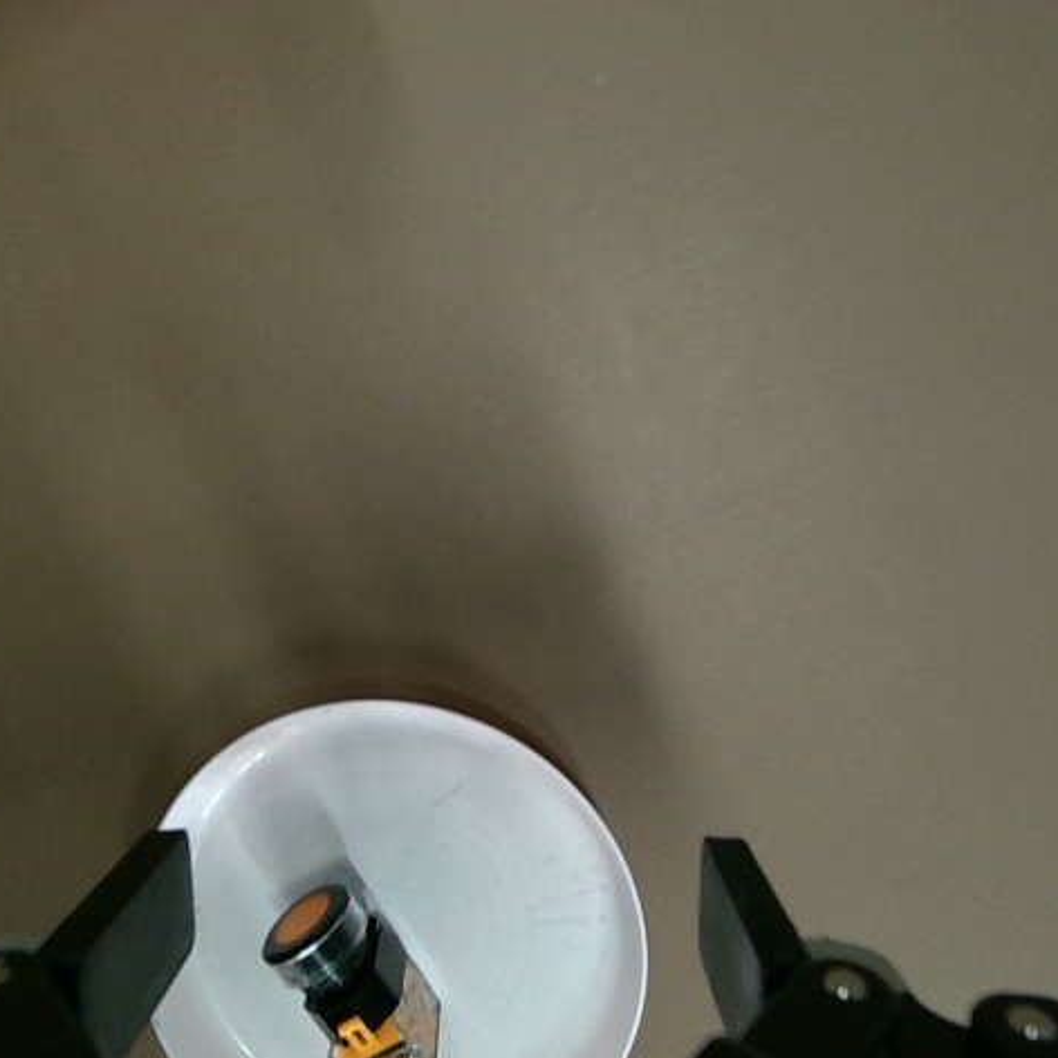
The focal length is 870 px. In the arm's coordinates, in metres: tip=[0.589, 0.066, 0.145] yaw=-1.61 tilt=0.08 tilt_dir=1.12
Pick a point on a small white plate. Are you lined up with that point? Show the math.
Small white plate: at (498, 875)
Spot straight below the gripper: (508, 671)
Gap right in the image: about -0.005 m
Gap up in the image: about -0.076 m
Image right, in the arm's axes = (cos(yaw), sin(yaw)) = (cos(-1.61), sin(-1.61)) = (-0.039, -0.999)
Image up, in the arm's axes = (-sin(yaw), cos(yaw)) = (0.999, -0.039)
Move = gap right * image right + gap up * image up = -0.005 * (-0.039, -0.999) + (-0.076) * (0.999, -0.039) = (-0.076, 0.008) m
New position = tip + move = (0.589, 0.066) + (-0.076, 0.008) = (0.513, 0.074) m
Length of the move = sqrt((-0.076)^2 + 0.008^2) = 0.076 m
Lined up (within 0.02 m)? 0.076 >= 0.02, so no
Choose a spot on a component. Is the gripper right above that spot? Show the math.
Component: at (335, 951)
Spot straight below the gripper: (508, 671)
Gap right in the image: about -0.057 m
Gap up in the image: about -0.086 m
Image right, in the arm's axes = (cos(yaw), sin(yaw)) = (cos(-1.61), sin(-1.61)) = (-0.039, -0.999)
Image up, in the arm's axes = (-sin(yaw), cos(yaw)) = (0.999, -0.039)
Move = gap right * image right + gap up * image up = -0.057 * (-0.039, -0.999) + (-0.086) * (0.999, -0.039) = (-0.084, 0.060) m
New position = tip + move = (0.589, 0.066) + (-0.084, 0.060) = (0.505, 0.126) m
Length of the move = sqrt((-0.084)^2 + 0.060^2) = 0.103 m
Lined up (within 0.02 m)? 0.103 >= 0.02, so no
